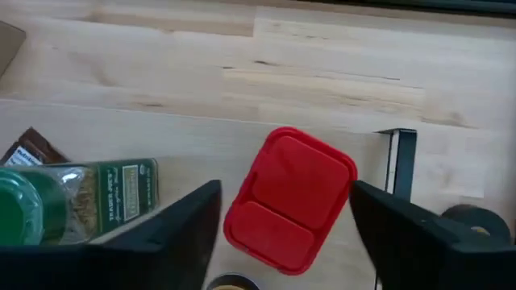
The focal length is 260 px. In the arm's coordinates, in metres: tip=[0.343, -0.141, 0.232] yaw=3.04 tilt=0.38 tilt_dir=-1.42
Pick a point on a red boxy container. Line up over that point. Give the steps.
Red boxy container: pixel (289, 201)
Going straight down, the gripper lands at: (288, 185)
Offset right in the picture ≈ 0.000 m
Offset up in the picture ≈ -0.008 m
Picture right, in the arm's axes = (cos(yaw), sin(yaw)) = (cos(3.04), sin(3.04)) = (-0.995, 0.101)
Picture up, in the arm's axes = (-sin(yaw), cos(yaw)) = (-0.101, -0.995)
Move = offset right × picture right + offset up × picture up = 0.000 × (-0.995, 0.101) + (-0.008) × (-0.101, -0.995) = (0.001, 0.008) m
Goal = tip + move = (0.343, -0.141) + (0.001, 0.008) = (0.344, -0.133) m
Length of the move = √(0.001² + 0.008²) = 0.008 m
Lined up already (within 0.02 m)? 0.008 < 0.02, so yes
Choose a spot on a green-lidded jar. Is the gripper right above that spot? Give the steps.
Green-lidded jar: pixel (33, 197)
Going straight down, the gripper lands at: (288, 185)
Offset right in the picture ≈ -0.106 m
Offset up in the picture ≈ -0.003 m
Picture right, in the arm's axes = (cos(yaw), sin(yaw)) = (cos(3.04), sin(3.04)) = (-0.995, 0.101)
Picture up, in the arm's axes = (-sin(yaw), cos(yaw)) = (-0.101, -0.995)
Move = offset right × picture right + offset up × picture up = -0.106 × (-0.995, 0.101) + (-0.003) × (-0.101, -0.995) = (0.106, -0.008) m
Goal = tip + move = (0.343, -0.141) + (0.106, -0.008) = (0.449, -0.149) m
Length of the move = √(0.106² + (-0.008)²) = 0.106 m
Lined up (within 0.02 m)? 0.106 ≥ 0.02, so no
